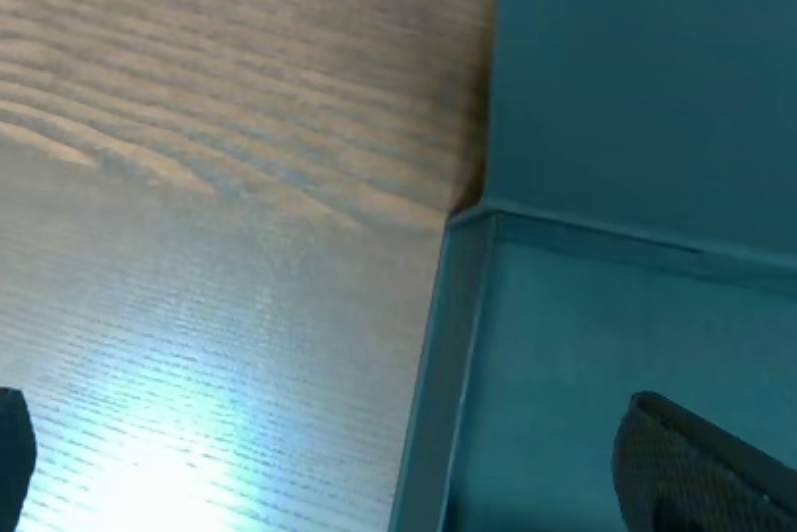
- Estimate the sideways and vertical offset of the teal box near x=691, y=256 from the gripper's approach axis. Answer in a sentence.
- The alignment correction needed for the teal box near x=691, y=256 in the end effector's frame is 14.1 centimetres right and 5.2 centimetres down.
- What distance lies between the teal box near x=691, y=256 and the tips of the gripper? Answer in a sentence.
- The straight-line distance between the gripper tips and the teal box is 20.2 centimetres.
